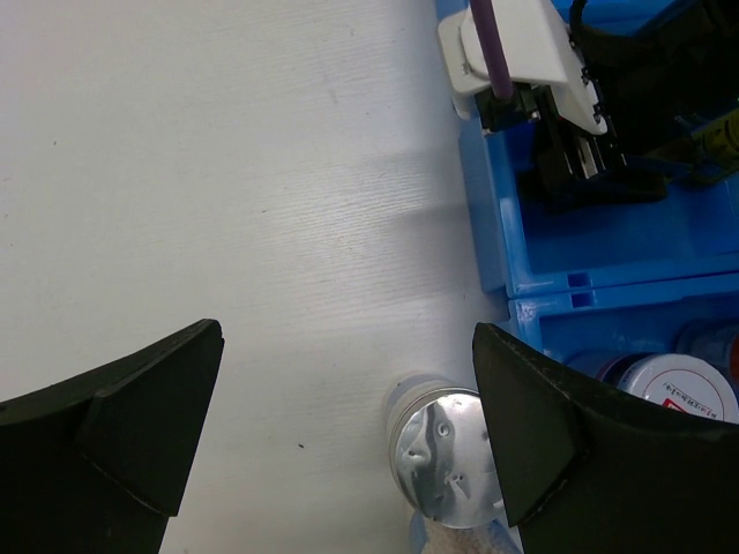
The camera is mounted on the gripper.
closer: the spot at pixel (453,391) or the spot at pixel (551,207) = spot at pixel (453,391)
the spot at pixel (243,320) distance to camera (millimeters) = 350
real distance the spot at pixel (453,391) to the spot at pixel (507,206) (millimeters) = 108
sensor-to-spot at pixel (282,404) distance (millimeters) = 341
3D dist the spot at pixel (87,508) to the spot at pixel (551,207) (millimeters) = 311
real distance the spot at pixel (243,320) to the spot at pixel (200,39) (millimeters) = 242
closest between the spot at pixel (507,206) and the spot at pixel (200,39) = spot at pixel (507,206)
